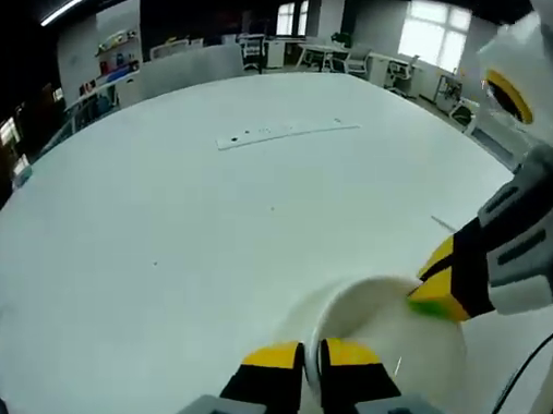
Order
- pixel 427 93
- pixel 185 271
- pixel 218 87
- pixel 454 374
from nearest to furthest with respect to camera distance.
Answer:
pixel 454 374 < pixel 185 271 < pixel 218 87 < pixel 427 93

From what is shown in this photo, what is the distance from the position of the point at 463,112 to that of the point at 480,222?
8.291 feet

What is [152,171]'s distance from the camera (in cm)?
34.0

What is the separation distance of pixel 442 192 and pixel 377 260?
8.03 inches

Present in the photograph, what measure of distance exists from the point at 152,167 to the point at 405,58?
5.584 m

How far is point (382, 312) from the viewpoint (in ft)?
0.399

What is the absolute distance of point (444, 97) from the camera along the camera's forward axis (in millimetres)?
3242

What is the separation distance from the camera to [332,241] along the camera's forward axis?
23.3cm

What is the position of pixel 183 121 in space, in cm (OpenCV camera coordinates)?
(-22.1, -20.6, 48.8)

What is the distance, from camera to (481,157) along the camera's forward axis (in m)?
0.436

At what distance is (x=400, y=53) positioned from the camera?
149.20 inches

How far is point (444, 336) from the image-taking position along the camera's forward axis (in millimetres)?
97

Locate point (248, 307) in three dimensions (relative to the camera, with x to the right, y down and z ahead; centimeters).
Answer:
(-2.6, 8.5, 18.2)

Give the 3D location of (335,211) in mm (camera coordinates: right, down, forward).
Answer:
(69, 5, 264)

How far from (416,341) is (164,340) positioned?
0.197m

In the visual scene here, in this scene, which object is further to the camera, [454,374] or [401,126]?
[401,126]

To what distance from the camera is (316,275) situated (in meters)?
0.205

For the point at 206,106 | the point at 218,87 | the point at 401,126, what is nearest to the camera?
the point at 401,126

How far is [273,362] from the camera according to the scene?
7.8 cm

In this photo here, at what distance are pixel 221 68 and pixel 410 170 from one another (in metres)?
0.884

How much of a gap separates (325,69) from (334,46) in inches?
29.35

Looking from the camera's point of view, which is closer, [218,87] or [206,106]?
[206,106]

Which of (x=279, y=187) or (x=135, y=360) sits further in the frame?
(x=279, y=187)
